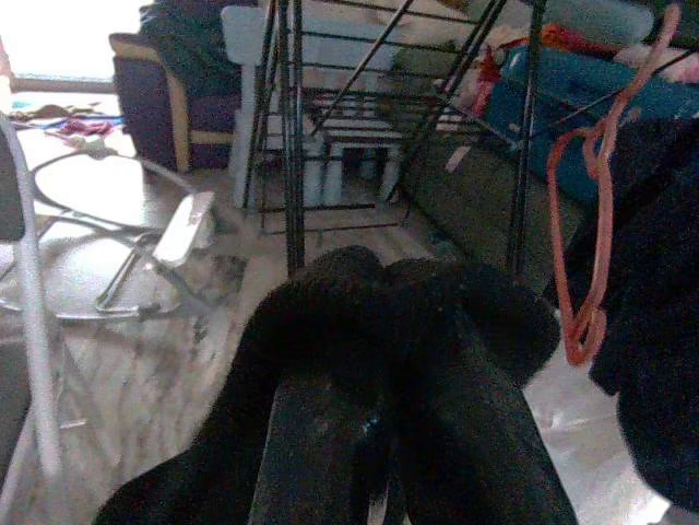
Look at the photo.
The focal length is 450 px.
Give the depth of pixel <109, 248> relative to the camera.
1260 millimeters.
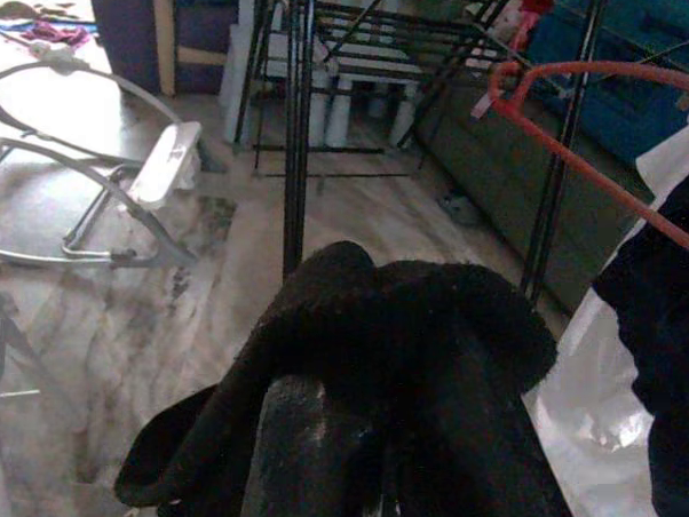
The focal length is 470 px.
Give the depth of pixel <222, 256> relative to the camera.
1083 millimeters.
